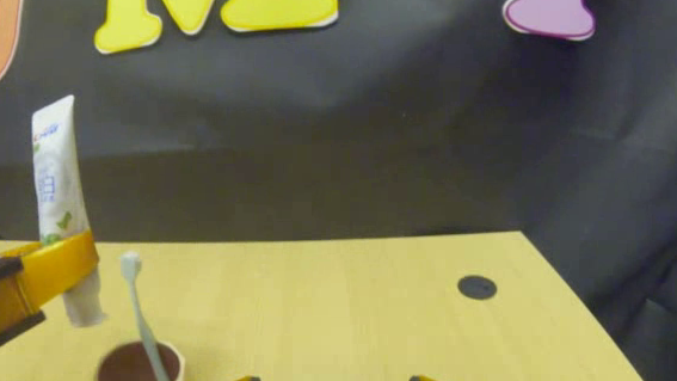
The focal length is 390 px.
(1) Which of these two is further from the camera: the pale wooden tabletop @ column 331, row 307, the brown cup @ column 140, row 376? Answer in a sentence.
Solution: Comparing the brown cup @ column 140, row 376 and the pale wooden tabletop @ column 331, row 307, the more distant object is the pale wooden tabletop.
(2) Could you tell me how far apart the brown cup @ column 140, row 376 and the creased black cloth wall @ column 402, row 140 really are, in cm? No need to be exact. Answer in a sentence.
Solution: The straight-line distance between the brown cup @ column 140, row 376 and the creased black cloth wall @ column 402, row 140 is 44 centimeters.
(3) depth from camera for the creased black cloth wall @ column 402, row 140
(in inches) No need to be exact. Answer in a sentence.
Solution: The estimated depth of the creased black cloth wall @ column 402, row 140 from the camera is 20 inches.
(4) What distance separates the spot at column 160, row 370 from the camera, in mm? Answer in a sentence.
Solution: Along the camera's viewing axis, the spot at column 160, row 370 is 258 millimeters out.
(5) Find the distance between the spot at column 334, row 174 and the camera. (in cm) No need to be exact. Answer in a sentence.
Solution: The distance between the lens and the spot at column 334, row 174 is 54 centimeters.
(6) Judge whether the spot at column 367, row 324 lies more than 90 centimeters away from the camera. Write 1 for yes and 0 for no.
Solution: 0
